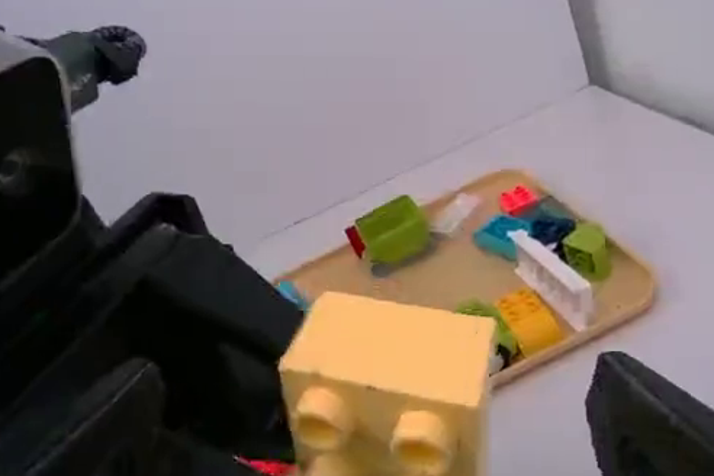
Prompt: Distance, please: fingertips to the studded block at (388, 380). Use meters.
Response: The studded block at (388, 380) is located 0.010 meters from the end effector's fingertips.

